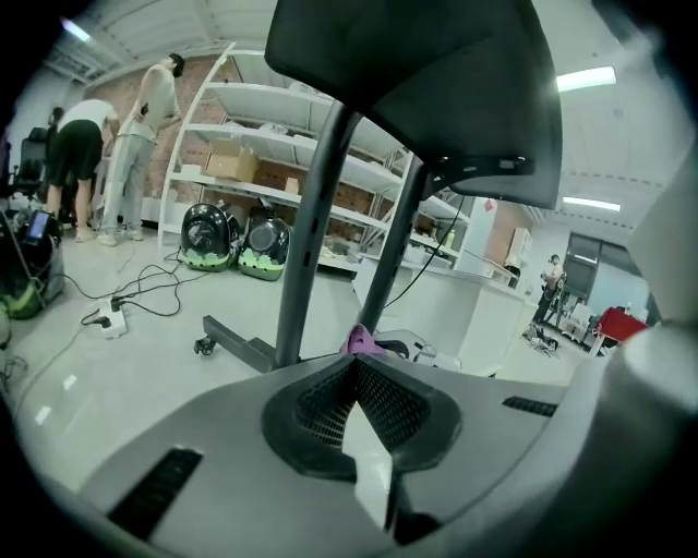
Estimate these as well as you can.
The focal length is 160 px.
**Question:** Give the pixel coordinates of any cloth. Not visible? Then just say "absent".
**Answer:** [359, 341]

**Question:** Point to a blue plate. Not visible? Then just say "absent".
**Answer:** absent

